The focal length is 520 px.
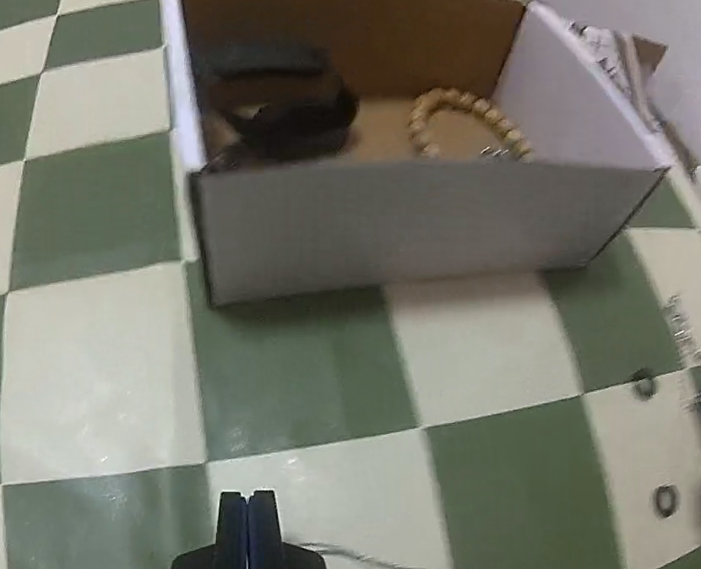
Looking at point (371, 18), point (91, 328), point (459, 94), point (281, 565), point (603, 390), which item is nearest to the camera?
point (281, 565)

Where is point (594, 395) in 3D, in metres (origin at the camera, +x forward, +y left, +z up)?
(0.203, -0.107, -0.043)

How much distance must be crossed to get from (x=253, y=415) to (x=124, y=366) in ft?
0.169

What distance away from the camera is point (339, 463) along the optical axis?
0.558ft

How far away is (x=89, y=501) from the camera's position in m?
0.146

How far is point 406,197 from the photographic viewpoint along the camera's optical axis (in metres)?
0.164

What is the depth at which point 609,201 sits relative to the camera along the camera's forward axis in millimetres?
192

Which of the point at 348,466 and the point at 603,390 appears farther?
the point at 603,390

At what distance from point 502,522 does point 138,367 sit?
0.145 meters

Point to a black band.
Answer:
[293, 111]

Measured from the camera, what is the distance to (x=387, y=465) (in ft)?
0.566

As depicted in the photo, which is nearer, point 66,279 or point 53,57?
point 66,279

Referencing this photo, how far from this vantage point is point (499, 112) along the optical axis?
0.903ft

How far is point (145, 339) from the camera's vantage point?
0.592ft

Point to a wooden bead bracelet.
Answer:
(458, 122)

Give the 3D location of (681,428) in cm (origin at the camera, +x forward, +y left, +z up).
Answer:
(20.5, -16.3, -5.8)

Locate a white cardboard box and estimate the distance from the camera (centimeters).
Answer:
(415, 236), 18.4 centimeters

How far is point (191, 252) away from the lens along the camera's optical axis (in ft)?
0.667

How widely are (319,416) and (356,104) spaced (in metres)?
0.145

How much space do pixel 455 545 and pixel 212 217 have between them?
0.135m
